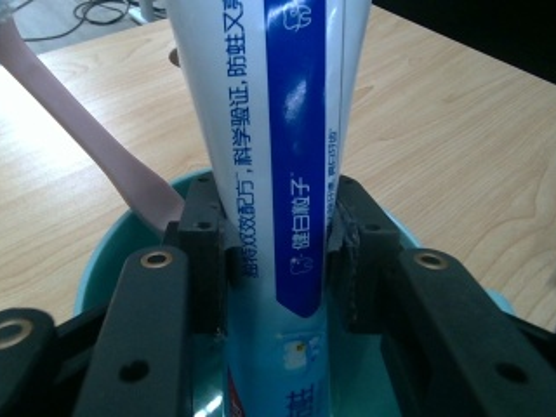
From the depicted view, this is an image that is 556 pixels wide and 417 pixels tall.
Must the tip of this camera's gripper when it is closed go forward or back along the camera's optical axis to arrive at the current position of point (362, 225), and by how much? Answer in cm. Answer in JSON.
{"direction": "back", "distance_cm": 3.0}

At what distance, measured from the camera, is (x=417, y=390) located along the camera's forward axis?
0.06 meters

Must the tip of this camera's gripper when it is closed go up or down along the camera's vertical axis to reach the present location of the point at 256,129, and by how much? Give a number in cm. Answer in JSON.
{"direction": "up", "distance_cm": 1.8}

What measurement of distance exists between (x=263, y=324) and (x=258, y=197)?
3.0cm

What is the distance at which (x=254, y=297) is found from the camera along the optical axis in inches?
3.40

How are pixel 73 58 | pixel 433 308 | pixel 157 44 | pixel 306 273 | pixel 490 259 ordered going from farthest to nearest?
1. pixel 157 44
2. pixel 73 58
3. pixel 490 259
4. pixel 306 273
5. pixel 433 308

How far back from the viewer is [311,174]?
0.08 meters

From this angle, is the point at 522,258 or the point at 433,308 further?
the point at 522,258

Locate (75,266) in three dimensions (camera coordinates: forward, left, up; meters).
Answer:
(0.194, 0.109, -0.031)

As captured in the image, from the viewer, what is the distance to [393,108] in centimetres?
32.4

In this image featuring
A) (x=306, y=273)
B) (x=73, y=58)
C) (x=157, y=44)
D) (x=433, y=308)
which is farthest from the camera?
(x=157, y=44)

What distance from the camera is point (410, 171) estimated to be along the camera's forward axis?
27.4 centimetres

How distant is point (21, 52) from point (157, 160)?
0.17 m

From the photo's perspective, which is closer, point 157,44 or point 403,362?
point 403,362

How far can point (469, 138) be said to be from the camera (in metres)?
0.31

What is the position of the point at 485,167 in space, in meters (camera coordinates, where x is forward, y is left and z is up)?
(0.286, -0.151, 0.030)

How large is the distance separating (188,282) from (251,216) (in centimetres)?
2.1

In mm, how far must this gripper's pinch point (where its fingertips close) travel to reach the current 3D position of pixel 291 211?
31

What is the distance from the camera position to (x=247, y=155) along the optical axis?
0.253 feet

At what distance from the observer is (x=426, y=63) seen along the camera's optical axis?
38.1cm

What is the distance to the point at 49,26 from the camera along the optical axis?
1460mm

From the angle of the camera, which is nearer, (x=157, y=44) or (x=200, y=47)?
(x=200, y=47)

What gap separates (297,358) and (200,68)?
68mm

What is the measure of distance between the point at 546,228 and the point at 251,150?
0.826 ft

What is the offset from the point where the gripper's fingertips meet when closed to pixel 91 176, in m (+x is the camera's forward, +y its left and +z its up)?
(0.124, 0.123, 0.023)

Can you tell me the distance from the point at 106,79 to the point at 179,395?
323mm

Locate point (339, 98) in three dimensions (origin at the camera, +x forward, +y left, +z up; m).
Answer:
(0.077, -0.012, 0.022)
